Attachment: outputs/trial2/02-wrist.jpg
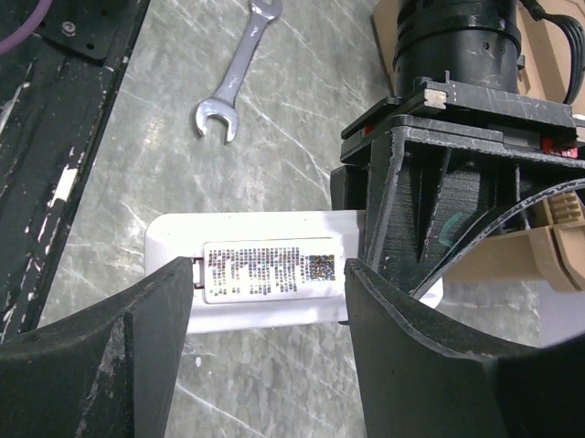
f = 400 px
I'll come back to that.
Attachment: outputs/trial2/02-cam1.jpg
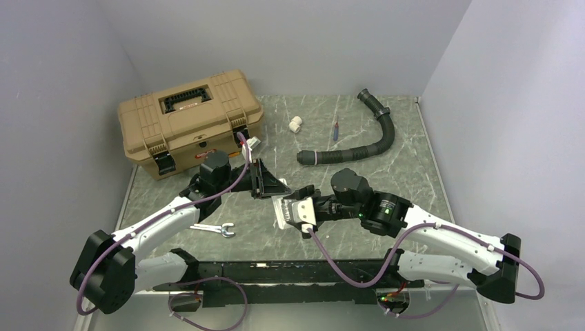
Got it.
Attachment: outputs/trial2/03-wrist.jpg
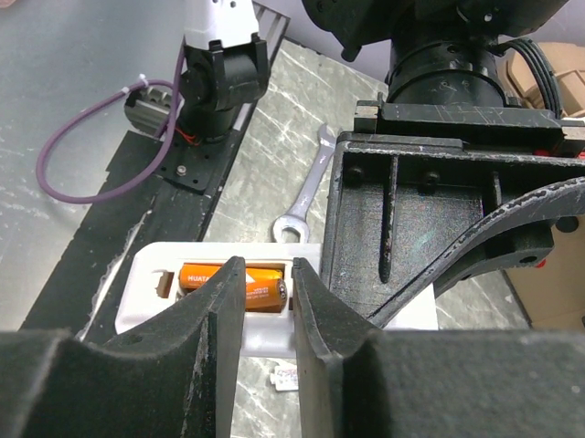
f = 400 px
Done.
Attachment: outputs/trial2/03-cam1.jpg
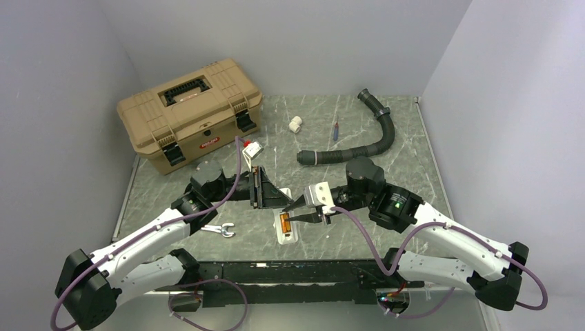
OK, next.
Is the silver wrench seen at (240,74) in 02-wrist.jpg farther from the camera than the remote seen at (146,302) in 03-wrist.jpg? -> yes
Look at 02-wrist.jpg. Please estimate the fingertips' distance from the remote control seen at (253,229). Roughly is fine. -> 18 millimeters
